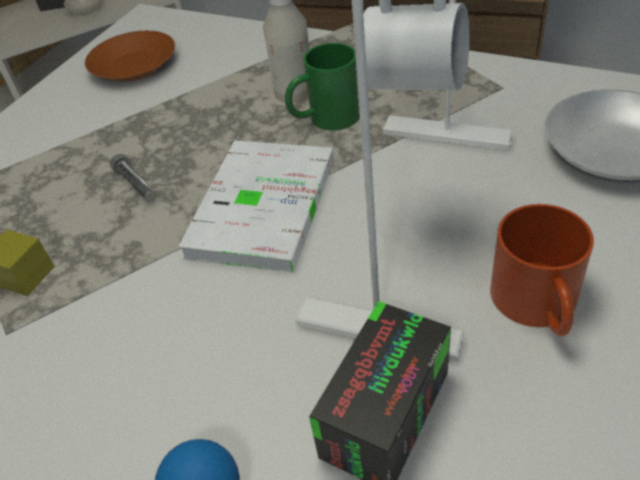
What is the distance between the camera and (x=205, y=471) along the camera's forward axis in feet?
1.621

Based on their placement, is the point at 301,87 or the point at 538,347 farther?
the point at 301,87

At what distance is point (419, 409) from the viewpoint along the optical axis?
0.535 metres

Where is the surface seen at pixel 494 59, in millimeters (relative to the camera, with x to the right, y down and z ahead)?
(254, -263, 959)

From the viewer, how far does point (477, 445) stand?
55.3 centimetres

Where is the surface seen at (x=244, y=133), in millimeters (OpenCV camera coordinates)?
(-102, -144, 891)

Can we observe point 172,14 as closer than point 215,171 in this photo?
No

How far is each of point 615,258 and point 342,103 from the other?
1.237 feet

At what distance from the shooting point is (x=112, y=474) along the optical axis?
0.568 meters

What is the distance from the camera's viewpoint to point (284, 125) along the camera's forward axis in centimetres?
89.5

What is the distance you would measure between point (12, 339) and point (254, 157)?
13.48 inches

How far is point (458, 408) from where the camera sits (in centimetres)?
57.9

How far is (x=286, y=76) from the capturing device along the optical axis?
899 mm

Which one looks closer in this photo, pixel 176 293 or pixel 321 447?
pixel 321 447

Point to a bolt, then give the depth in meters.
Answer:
(132, 176), 0.820 meters

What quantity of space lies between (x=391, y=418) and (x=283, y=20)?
0.555m

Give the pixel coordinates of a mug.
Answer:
(328,87)

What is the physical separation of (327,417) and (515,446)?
0.168 m

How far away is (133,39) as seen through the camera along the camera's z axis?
3.540 ft
